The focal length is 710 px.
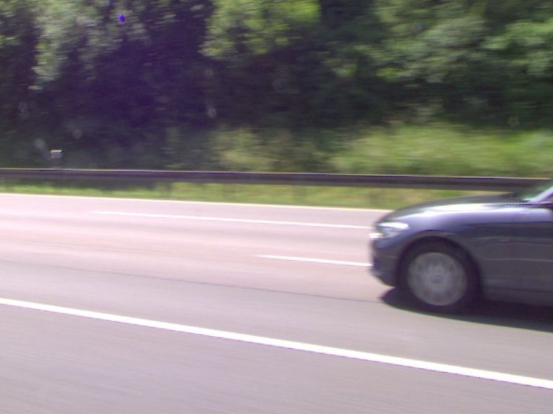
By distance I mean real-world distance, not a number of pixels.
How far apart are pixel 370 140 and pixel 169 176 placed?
632 centimetres

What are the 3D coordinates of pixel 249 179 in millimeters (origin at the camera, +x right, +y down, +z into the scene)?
(-735, -707, 19056)

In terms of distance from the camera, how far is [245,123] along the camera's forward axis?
2512cm

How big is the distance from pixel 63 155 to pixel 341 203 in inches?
484

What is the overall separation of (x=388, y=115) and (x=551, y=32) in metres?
5.00

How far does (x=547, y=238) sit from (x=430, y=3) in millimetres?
23111

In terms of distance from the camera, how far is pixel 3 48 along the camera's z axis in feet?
87.5

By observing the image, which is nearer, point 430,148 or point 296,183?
point 296,183

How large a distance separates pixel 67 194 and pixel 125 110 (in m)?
8.03

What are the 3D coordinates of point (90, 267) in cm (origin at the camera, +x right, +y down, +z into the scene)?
(-222, 71, 834)

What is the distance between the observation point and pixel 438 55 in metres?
22.6

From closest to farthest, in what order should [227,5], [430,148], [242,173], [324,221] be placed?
[324,221], [430,148], [242,173], [227,5]

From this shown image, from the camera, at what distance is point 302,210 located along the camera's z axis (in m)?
16.6

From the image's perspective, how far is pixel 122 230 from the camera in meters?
12.0

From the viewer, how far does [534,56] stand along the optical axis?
2160cm

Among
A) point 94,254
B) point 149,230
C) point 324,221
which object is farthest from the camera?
point 324,221

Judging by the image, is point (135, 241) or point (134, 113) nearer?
point (135, 241)

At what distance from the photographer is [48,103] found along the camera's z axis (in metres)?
28.2

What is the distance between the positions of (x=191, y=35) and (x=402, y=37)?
7307 mm

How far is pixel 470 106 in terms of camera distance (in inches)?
882

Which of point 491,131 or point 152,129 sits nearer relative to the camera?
point 491,131

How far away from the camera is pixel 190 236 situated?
1151cm

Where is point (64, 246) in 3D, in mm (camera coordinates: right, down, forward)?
(-3070, 579, 10077)
